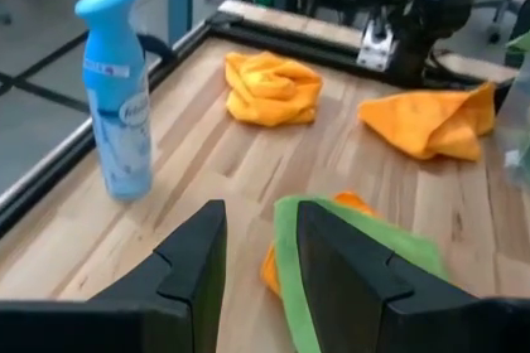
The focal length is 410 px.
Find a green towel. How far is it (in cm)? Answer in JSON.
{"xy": [409, 246], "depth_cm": 40.8}
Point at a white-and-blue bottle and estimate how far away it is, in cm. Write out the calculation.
Location: (115, 73)
Edge pixels: (87, 91), (146, 87)
Size in pixels = sqrt((146 - 87)^2 + (91 - 87)^2) = 59 px
Physical size ≈ 5.5 cm
Distance from the camera = focal length * physical size / size in pixels = 410 * 5.5 / 59 = 38.2 cm
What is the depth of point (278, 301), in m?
0.401
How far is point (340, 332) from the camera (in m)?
0.076
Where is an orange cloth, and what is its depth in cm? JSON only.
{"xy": [432, 122], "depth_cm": 57.3}
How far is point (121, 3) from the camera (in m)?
0.338
